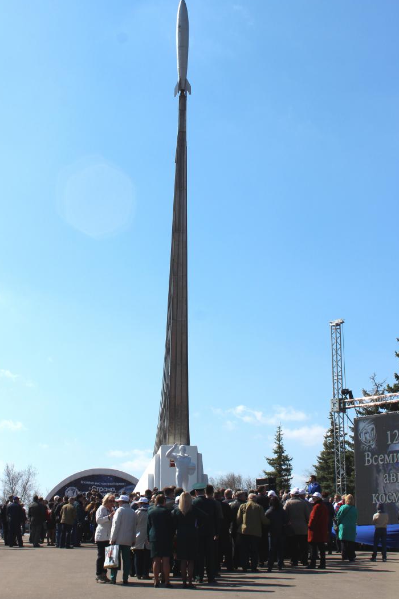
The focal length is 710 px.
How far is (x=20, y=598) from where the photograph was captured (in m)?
7.81

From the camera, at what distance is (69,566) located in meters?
11.9

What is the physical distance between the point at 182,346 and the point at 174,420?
3.27 metres

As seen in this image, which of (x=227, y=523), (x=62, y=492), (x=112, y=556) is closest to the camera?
(x=112, y=556)

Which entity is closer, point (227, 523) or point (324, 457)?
point (227, 523)

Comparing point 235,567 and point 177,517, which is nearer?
point 177,517

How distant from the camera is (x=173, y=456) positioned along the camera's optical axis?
2619 centimetres

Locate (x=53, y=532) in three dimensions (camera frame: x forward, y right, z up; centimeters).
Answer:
(1986, -408, -650)

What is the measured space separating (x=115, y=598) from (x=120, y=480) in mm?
43494

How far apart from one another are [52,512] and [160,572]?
10.4 m

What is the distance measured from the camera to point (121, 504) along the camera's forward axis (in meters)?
9.78

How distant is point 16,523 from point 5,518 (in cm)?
185

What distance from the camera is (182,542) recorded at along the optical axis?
9.03m

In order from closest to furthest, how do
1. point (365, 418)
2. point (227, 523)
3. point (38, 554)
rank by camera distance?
point (227, 523)
point (38, 554)
point (365, 418)

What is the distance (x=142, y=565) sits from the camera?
10.2 m

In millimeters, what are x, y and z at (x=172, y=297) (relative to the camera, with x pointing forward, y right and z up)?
(31603, -1176, 77)

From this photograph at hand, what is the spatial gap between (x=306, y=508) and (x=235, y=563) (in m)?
1.46

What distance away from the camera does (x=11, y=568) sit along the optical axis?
37.3ft

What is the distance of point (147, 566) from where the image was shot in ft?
34.4

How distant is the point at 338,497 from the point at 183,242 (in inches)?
718

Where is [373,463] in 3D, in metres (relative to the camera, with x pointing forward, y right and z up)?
(19.81, 4.83, -4.55)

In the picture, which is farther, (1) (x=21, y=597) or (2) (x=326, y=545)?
(2) (x=326, y=545)

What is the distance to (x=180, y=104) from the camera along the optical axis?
33350 mm
